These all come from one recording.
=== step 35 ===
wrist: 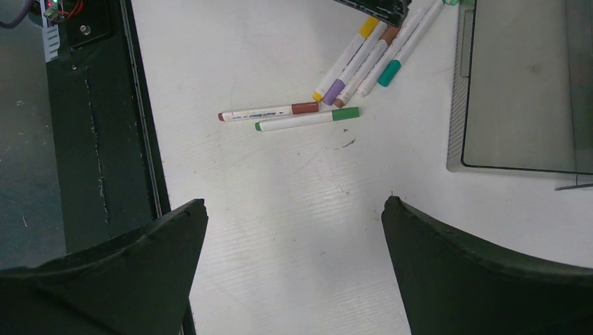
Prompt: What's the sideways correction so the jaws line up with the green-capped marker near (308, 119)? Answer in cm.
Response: right: 1.4

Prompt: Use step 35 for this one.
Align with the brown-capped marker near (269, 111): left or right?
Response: left

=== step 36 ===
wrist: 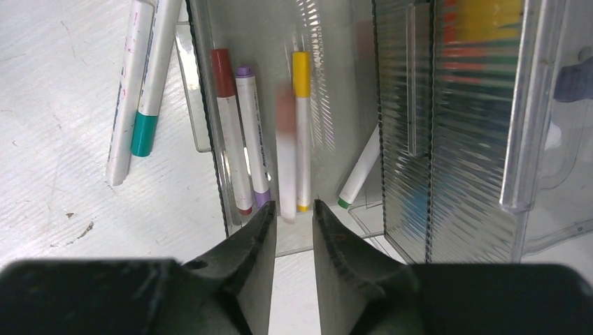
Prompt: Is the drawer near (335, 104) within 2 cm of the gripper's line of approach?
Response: No

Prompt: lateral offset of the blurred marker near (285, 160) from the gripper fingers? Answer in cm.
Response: left: 0.8

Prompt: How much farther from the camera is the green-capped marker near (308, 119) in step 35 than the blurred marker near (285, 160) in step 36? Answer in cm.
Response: 12.1

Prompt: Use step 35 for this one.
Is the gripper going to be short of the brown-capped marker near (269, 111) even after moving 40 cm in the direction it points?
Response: No

